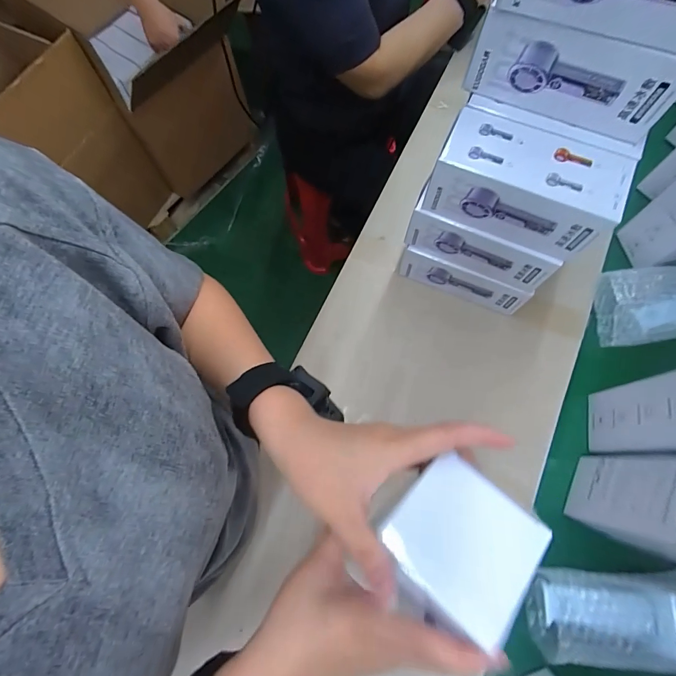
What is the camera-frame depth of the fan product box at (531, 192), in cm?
36.1
